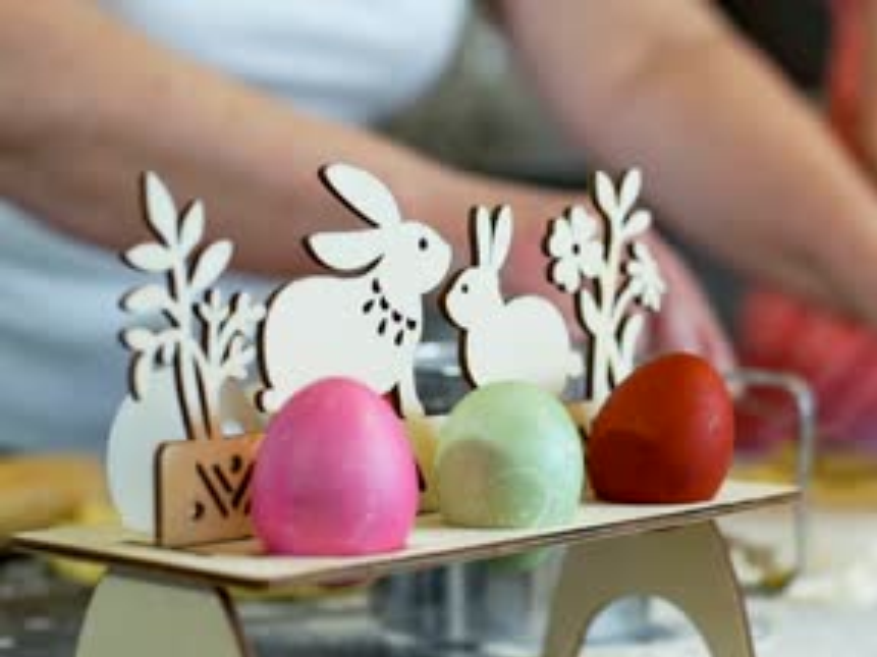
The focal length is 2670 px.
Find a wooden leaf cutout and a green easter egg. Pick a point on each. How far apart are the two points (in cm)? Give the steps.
Wooden leaf cutout: pixel (175, 359), depth ≈ 84.1 cm
Green easter egg: pixel (508, 459), depth ≈ 86.3 cm
Gap across the image ≈ 10.8 cm
Depth gap = 86.3 - 84.1 = 2.2 cm
Straight-line distance = √(gap across the image² + depth gap²) = √(10.8² + 2.2²) = 11.0 cm
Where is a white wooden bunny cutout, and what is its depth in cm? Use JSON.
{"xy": [359, 300], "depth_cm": 87.8}
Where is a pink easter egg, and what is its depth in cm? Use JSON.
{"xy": [334, 475], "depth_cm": 81.8}
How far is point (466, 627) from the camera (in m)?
1.086
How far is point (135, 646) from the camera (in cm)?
84.2
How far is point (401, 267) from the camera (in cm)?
88.8
